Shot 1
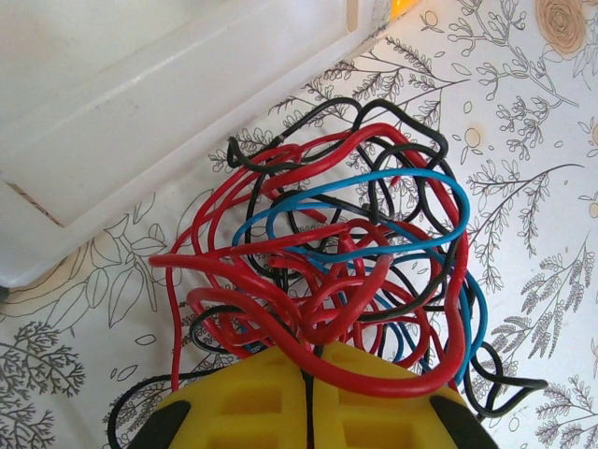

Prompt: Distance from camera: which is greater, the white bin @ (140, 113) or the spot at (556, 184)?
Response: spot at (556, 184)

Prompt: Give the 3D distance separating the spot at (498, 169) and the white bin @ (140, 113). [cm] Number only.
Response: 15.5

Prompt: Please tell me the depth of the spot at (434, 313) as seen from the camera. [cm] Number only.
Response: 14.8

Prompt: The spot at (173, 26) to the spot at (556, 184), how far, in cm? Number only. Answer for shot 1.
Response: 18.6

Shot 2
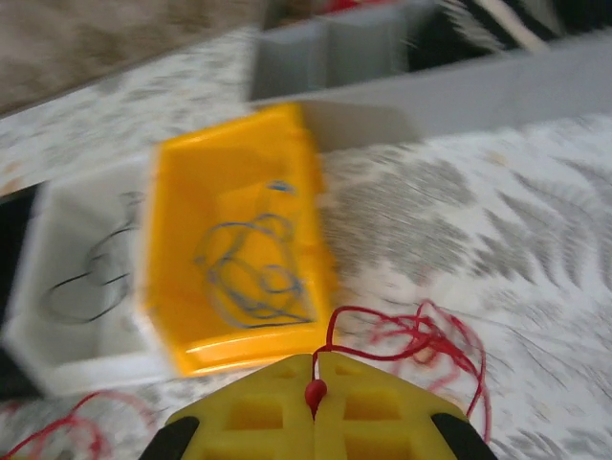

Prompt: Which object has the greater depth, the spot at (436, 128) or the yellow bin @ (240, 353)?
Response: spot at (436, 128)

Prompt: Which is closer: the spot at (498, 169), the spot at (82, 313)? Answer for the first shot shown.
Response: spot at (82, 313)

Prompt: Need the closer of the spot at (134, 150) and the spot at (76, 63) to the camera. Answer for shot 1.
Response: spot at (134, 150)

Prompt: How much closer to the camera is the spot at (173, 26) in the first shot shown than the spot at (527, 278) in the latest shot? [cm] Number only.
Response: 13.9

